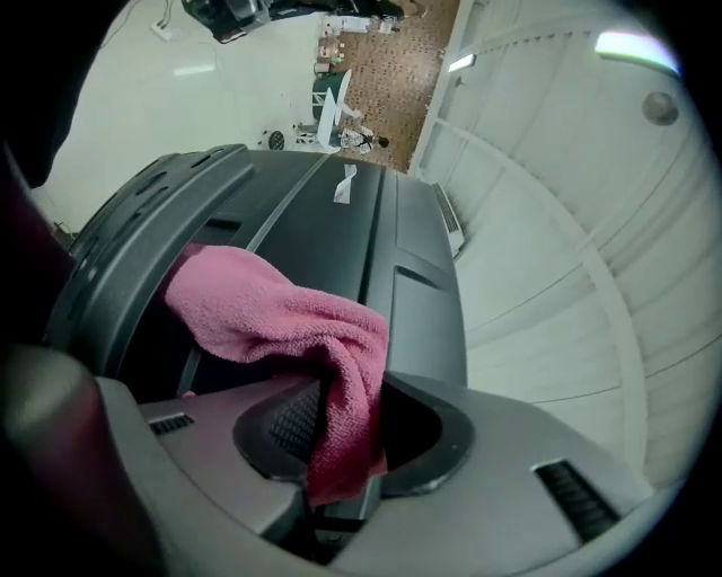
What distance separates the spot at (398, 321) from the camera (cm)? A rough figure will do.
14

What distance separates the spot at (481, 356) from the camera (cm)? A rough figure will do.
136

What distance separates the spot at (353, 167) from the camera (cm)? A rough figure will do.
26

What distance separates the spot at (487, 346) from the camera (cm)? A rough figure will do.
131

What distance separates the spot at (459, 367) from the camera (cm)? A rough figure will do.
13

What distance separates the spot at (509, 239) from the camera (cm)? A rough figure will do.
123

